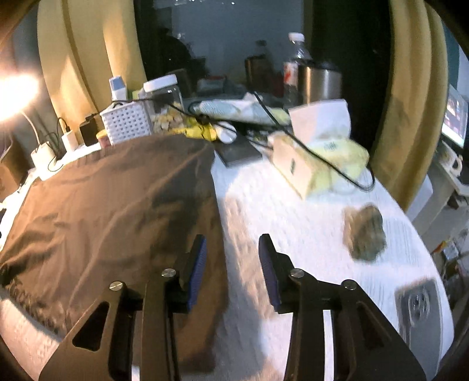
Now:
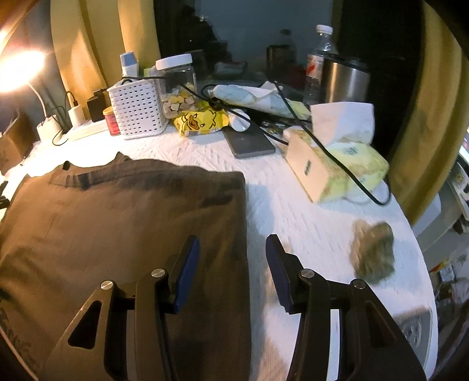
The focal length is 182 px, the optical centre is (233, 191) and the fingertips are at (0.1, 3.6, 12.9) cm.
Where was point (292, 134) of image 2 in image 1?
[275, 139]
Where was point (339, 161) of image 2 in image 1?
[320, 156]
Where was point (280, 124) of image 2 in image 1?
[263, 132]
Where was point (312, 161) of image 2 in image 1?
[296, 161]
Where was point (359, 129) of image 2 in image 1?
[336, 125]
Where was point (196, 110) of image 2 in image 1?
[185, 127]
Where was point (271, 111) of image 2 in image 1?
[254, 121]
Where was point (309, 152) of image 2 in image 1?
[293, 153]
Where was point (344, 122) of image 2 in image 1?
[321, 121]
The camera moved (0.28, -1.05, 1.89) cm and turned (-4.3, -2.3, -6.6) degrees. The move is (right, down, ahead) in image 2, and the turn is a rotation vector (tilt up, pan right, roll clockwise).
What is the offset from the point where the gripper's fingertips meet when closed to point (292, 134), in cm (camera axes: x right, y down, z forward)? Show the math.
Match in image 1: (275, 139)
Lens distortion: small
Without the rotation = (275, 139) rotated by (4.3, 2.3, 6.6) degrees = (291, 129)
Parallax in y = 129 - 134 = -5 px, too small to triangulate
Depth: about 21.4 cm
Right of the camera: about 7.5 cm
Down from the camera: about -7.1 cm
Offset = (right, down, depth) - fingertips = (7.5, -7.1, 21.4) - (0.1, 3.6, 12.9) = (7.4, -10.7, 8.5) cm
Is that point where the fingertips would close? no
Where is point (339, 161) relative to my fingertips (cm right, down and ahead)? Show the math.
Match in image 1: (320, 156)
Lens distortion: too large to triangulate
Depth: about 16.5 cm
Right of the camera: about 11.2 cm
Down from the camera: about -3.2 cm
Offset = (right, down, depth) - fingertips = (11.2, -3.2, 16.5) - (0.1, 3.6, 12.9) = (11.1, -6.8, 3.6) cm
Is that point where the fingertips would close? no
